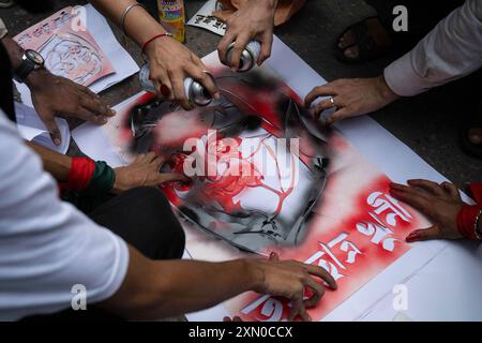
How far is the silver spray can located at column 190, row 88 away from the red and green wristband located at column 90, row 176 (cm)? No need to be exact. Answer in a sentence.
A straight line from the silver spray can located at column 190, row 88 to the red and green wristband located at column 90, row 176 would be 32 centimetres long.
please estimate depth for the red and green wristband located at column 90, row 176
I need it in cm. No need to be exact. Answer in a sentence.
Relative to the camera, the red and green wristband located at column 90, row 176 sits at a depth of 169 centimetres.
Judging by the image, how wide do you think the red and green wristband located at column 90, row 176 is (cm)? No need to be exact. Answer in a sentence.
The physical width of the red and green wristband located at column 90, row 176 comes out to 8 centimetres.
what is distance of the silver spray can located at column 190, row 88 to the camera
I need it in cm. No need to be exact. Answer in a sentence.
The silver spray can located at column 190, row 88 lies at roughly 163 centimetres from the camera.
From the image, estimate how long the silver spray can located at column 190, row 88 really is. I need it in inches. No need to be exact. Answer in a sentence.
The longest side of the silver spray can located at column 190, row 88 is approximately 7 inches.
